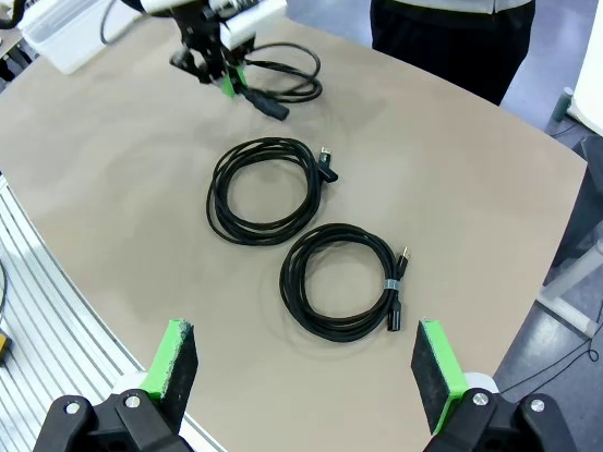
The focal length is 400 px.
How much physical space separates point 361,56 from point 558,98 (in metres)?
1.614

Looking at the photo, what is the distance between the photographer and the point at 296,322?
0.438 m

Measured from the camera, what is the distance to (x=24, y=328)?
2.094 feet

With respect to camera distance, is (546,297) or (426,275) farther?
(546,297)

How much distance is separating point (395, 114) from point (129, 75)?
20.44 inches

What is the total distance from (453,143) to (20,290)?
865 mm

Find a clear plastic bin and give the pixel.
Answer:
(63, 35)

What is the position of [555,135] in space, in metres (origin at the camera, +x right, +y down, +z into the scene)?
(1.183, -0.423, 1.538)

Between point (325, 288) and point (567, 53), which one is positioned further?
point (567, 53)

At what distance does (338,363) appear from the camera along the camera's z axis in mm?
411

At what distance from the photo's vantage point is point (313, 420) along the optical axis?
0.385 meters

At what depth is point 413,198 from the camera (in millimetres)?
490

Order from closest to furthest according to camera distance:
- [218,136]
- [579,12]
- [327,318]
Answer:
[327,318], [218,136], [579,12]

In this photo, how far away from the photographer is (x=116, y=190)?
564 millimetres

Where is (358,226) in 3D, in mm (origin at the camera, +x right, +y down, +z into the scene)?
(70, 0, 483)

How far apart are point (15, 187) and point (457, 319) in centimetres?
76.7

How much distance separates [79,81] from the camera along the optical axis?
0.725 metres

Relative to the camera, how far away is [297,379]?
0.408 meters
